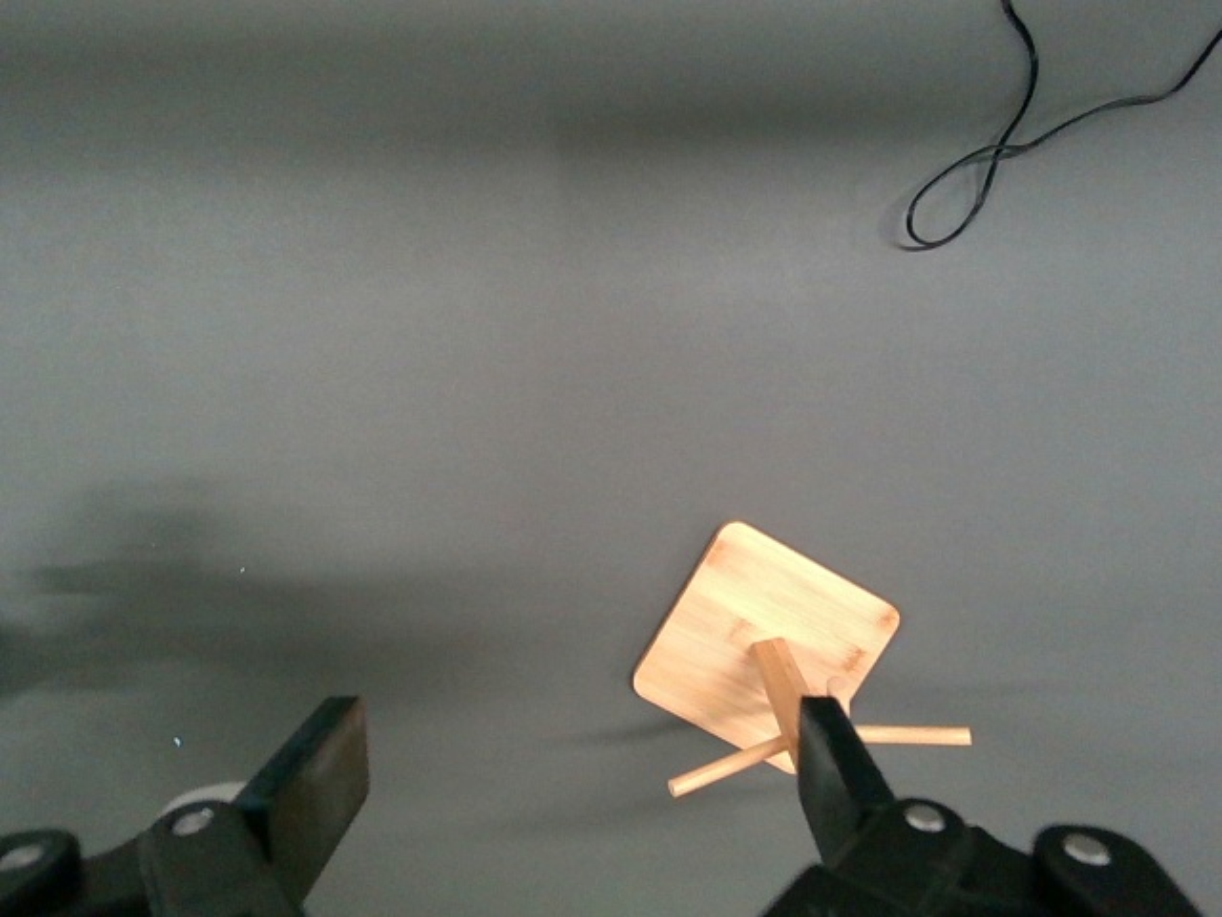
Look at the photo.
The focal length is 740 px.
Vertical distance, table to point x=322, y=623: 0.000 metres
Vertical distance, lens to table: 0.566 metres
